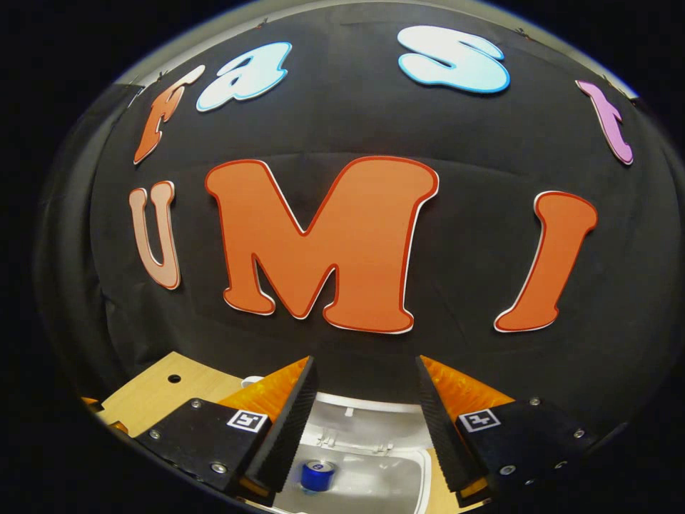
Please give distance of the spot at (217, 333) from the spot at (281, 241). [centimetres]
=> Roughly 34 centimetres in a straight line.
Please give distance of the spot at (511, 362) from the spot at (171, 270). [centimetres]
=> Roughly 78 centimetres in a straight line.
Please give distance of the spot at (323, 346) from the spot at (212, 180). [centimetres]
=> Roughly 38 centimetres in a straight line.
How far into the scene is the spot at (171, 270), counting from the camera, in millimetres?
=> Somewhere near 412 millimetres.
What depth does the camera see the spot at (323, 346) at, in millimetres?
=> It's about 387 millimetres away.
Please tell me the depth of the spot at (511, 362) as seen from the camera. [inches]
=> Roughly 13 inches from the viewpoint.
